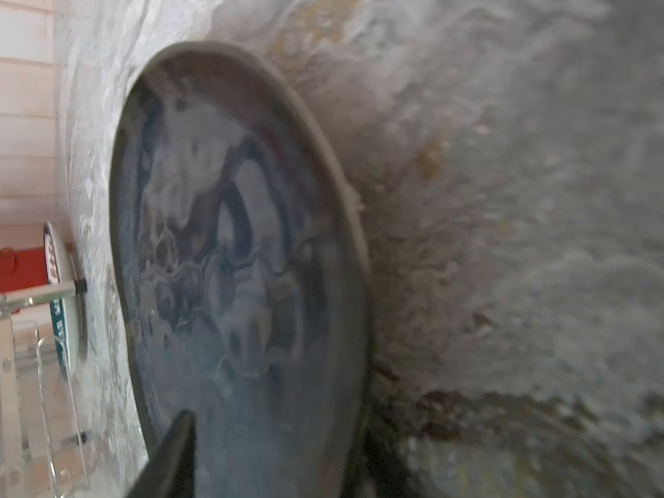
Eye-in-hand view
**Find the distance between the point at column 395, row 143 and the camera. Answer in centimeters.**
around 8 cm

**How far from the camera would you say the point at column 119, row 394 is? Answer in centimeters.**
around 32 cm

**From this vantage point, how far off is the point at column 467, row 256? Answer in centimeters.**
around 7 cm

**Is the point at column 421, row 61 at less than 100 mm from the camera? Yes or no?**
yes

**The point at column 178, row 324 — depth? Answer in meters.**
around 0.15 m

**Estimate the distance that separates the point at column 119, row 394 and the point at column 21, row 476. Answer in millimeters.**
around 83 mm

